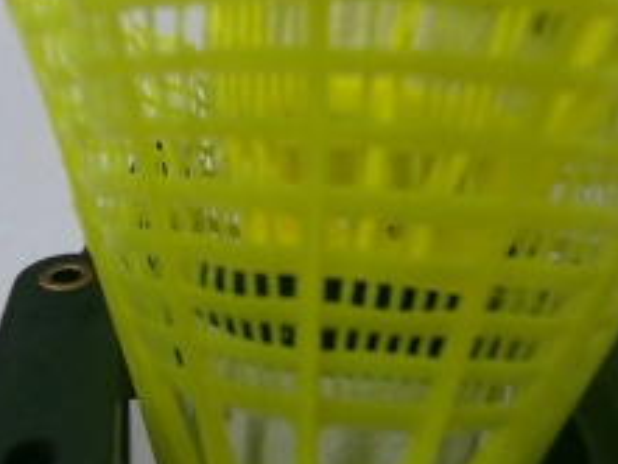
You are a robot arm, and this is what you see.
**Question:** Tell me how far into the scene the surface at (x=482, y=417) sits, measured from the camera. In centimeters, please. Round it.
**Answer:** Roughly 7cm.

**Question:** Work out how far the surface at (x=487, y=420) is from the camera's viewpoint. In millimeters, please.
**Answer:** Roughly 67mm.

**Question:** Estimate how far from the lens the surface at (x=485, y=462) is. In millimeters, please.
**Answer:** Roughly 71mm.

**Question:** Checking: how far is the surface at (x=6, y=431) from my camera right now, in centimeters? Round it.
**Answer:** Roughly 6cm.

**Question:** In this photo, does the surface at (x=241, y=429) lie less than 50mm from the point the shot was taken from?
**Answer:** No.

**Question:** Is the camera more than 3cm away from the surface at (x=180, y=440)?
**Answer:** Yes.

